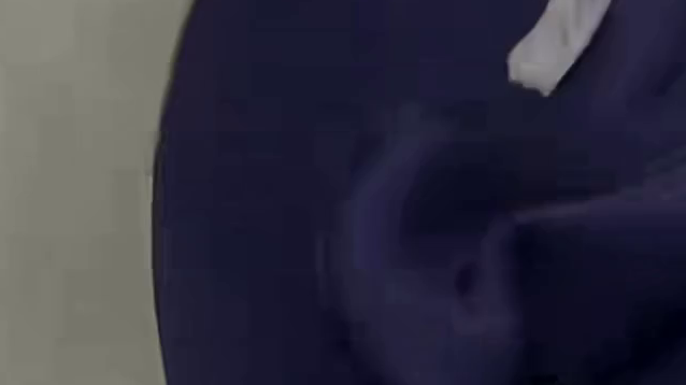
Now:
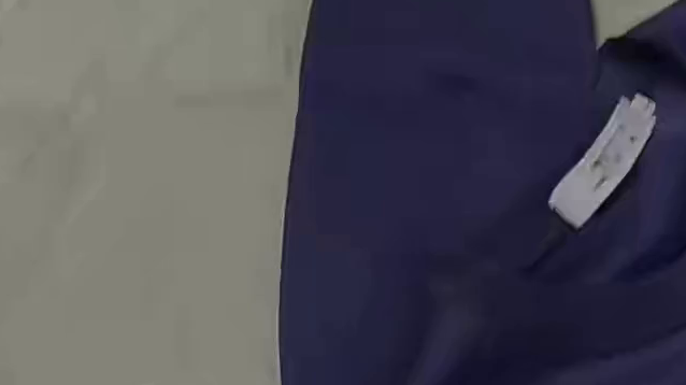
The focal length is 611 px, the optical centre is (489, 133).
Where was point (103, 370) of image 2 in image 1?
out of view
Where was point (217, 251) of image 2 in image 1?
[118, 179]
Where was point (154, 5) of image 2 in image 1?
out of view
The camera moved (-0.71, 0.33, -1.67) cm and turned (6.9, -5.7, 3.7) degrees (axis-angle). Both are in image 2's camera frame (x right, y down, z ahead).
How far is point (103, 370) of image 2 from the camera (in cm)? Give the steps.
Match in image 1: out of view, so can't triangulate
Depth ~ 19.1 cm
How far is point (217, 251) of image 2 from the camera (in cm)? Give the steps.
Match in image 1: (118, 179)
Lens distortion: too large to triangulate
Depth ~ 22.7 cm
